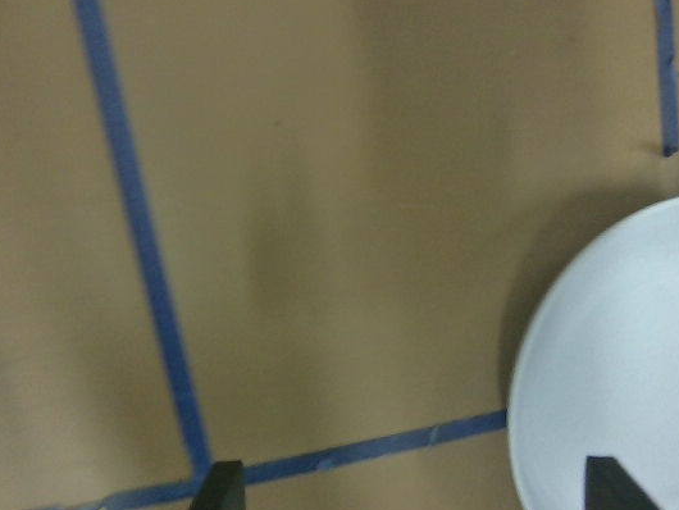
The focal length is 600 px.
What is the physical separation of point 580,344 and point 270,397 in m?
0.15

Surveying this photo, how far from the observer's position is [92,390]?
0.879 ft

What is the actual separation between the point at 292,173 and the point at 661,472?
0.825 feet

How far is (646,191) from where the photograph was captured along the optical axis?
287 millimetres

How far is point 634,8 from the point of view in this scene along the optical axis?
26.5 centimetres

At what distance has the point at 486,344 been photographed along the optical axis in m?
0.29

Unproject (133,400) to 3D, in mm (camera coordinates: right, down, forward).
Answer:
(-91, 65, 272)

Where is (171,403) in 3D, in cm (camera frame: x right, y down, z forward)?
(-7.6, 6.7, 27.5)

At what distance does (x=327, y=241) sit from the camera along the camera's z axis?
272 mm

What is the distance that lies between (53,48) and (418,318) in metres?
0.19

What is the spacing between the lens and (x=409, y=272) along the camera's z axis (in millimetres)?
280

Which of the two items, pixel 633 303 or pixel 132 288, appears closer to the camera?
pixel 132 288

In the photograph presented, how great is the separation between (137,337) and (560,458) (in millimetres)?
216

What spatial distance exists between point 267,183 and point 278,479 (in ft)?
0.46

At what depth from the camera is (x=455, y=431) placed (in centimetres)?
29.8

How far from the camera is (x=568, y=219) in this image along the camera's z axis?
286mm

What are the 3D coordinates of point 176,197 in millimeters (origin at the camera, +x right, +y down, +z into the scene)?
(-70, -24, 260)

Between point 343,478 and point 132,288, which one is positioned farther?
point 343,478

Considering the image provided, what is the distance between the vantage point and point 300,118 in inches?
10.22

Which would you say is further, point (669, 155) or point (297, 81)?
point (669, 155)
